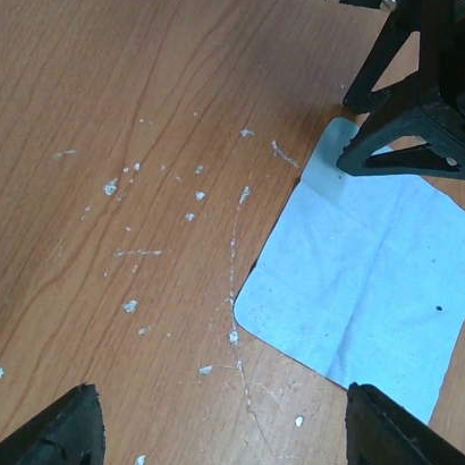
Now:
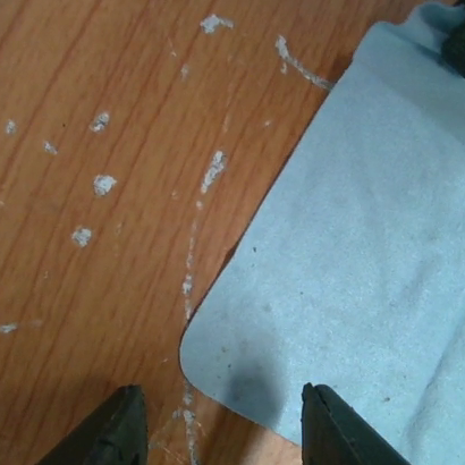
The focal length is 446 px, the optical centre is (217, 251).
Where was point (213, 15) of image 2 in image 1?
[246, 129]
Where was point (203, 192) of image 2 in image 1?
[240, 203]
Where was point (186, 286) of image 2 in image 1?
[232, 243]
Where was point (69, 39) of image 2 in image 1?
[188, 134]
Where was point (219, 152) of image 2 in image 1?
[247, 187]
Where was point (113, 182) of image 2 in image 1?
[203, 194]
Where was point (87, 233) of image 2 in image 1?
[192, 215]
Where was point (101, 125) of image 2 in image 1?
[199, 170]
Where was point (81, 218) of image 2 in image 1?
[189, 208]
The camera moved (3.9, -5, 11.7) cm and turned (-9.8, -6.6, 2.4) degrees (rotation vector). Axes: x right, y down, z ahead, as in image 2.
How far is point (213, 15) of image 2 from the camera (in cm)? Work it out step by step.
Same point in image 1: (246, 129)
Lens distortion: small
Corrected for the turn = (246, 129) rotated by (9.8, 6.6, -2.4) degrees = (295, 37)
Parallax in x = 295 − 213 = 82 px
Pixels from centre = 295 − 217 = 78 px
Depth = (focal length × move right − pixels from centre × move ahead) ÷ parallax = (446 × 3.9 − 78 × 11.7) ÷ 82 = (1739.4 − 912.6) ÷ 82 = 826.8 ÷ 82 = 10.1 cm
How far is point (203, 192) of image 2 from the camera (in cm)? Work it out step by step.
Same point in image 1: (240, 203)
Lens distortion: small
Corrected for the turn = (240, 203) rotated by (9.8, 6.6, -2.4) degrees = (290, 120)
Parallax in x = 290 − 203 = 87 px
Pixels from centre = 290 − 217 = 73 px
Depth = (focal length × move right − pixels from centre × move ahead) ÷ parallax = (446 × 3.9 − 73 × 11.7) ÷ 87 = (1739.4 − 854.1) ÷ 87 = 885.3 ÷ 87 = 10.2 cm
